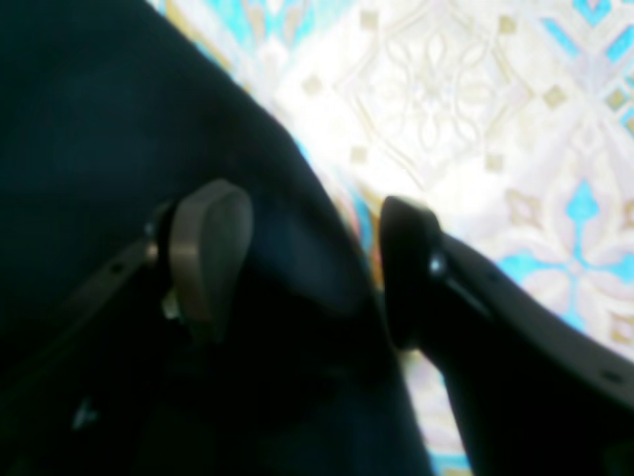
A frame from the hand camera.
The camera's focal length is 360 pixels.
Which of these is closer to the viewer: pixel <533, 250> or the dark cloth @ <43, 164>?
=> dark cloth @ <43, 164>
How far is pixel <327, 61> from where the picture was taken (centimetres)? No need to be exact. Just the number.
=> 14
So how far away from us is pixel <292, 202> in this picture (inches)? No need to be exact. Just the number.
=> 5
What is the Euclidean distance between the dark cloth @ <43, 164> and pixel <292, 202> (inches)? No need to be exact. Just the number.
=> 4
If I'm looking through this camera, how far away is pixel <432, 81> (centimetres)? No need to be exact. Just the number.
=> 14
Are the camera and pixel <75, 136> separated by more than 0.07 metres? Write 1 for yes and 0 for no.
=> 1
